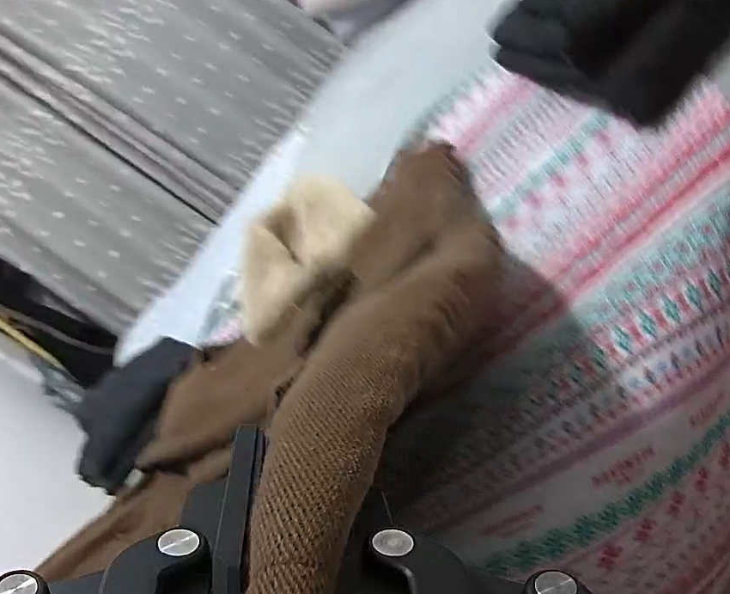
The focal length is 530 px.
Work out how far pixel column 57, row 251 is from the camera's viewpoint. 2.38 m.
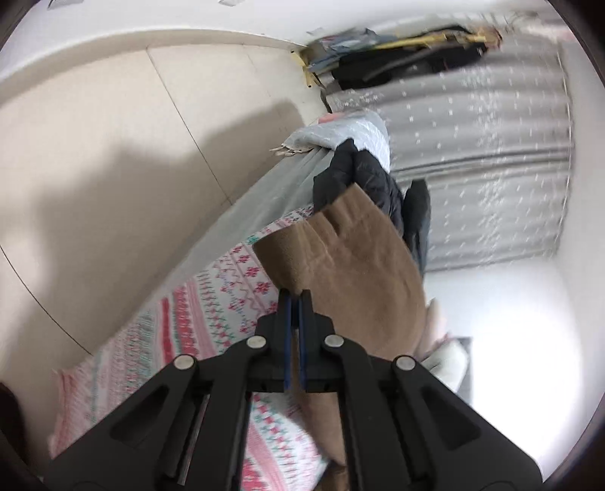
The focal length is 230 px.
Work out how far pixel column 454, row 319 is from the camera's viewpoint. 1.98 m.
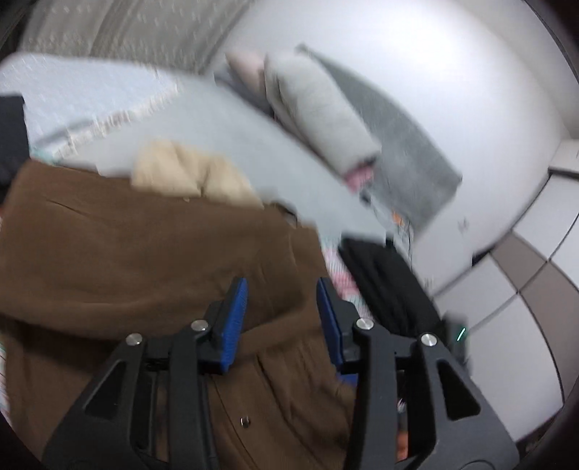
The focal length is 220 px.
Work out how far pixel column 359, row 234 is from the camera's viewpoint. 0.84 m.
